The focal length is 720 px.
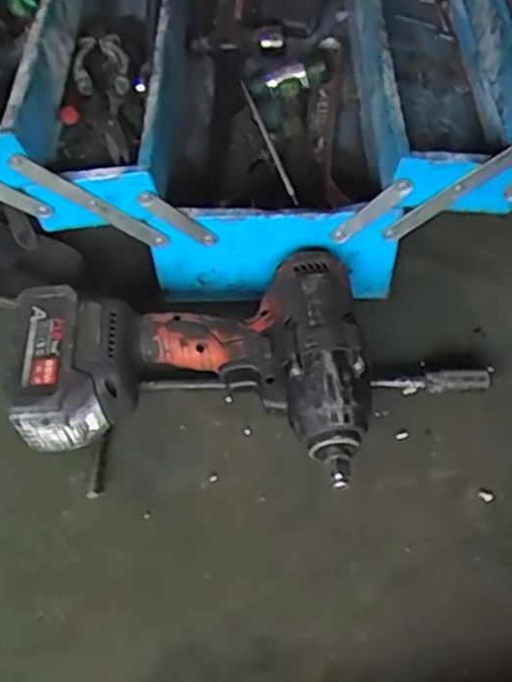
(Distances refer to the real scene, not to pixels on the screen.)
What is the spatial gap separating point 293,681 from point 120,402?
0.224m

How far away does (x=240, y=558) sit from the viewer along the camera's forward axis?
1.661 feet

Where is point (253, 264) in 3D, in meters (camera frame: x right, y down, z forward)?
(-0.003, -0.064, 0.604)

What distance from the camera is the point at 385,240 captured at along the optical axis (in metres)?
0.582

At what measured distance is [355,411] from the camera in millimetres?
499

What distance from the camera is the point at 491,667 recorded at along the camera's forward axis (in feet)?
1.506

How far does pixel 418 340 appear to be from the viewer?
0.613 meters

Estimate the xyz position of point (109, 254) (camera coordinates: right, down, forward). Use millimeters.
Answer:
(-135, -79, 659)

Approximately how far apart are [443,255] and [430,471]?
209 mm

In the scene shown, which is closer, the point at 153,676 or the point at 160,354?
the point at 153,676

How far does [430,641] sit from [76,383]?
292mm

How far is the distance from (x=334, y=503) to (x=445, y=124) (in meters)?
0.332

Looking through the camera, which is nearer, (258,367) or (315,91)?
(258,367)

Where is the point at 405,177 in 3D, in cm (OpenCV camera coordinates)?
(10.9, -11.9, 53.3)

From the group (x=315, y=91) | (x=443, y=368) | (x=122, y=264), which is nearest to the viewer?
(x=443, y=368)

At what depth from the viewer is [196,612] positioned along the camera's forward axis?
0.483 meters

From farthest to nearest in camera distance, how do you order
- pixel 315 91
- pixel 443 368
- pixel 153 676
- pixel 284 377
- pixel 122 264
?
pixel 315 91 → pixel 122 264 → pixel 443 368 → pixel 284 377 → pixel 153 676

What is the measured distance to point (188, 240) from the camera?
0.575 m

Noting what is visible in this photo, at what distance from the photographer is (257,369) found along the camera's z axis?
0.531 m

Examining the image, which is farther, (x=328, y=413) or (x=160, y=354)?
(x=160, y=354)

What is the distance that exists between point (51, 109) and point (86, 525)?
320 millimetres

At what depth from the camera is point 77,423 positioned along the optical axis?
20.03 inches

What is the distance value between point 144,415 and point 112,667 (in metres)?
0.183
